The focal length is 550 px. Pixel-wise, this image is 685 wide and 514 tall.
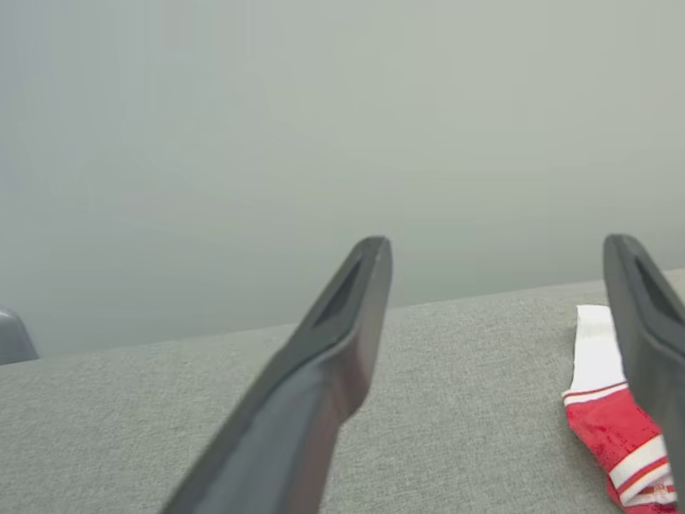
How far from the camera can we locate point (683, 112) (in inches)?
21.58

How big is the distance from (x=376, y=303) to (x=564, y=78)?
535 millimetres

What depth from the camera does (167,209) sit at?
641 mm

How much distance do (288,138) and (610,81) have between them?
0.35m

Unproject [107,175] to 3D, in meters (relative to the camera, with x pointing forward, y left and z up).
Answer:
(0.620, 0.236, 0.086)

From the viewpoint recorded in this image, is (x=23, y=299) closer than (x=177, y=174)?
No

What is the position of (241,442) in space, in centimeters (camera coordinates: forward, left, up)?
(7.1, 1.2, -2.2)

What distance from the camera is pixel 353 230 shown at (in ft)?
2.12

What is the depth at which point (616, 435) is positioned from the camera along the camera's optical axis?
0.862 ft

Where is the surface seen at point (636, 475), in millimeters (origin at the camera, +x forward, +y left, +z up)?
(249, -143, -110)

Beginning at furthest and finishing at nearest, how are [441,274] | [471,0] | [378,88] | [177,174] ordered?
1. [441,274]
2. [177,174]
3. [378,88]
4. [471,0]

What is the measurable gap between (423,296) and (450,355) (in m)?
0.32

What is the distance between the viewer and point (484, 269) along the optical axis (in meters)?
0.68

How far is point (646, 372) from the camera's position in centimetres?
7.3

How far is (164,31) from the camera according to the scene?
0.54 metres

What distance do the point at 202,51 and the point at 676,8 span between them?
48.0 centimetres

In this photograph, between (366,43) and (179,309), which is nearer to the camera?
(366,43)

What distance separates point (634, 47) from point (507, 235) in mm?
262

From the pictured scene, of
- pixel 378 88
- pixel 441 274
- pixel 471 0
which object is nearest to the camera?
pixel 471 0

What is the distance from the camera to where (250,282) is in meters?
0.69

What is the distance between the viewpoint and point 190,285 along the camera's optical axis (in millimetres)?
696

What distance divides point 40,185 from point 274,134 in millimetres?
244

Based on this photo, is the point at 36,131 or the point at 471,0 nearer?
the point at 471,0
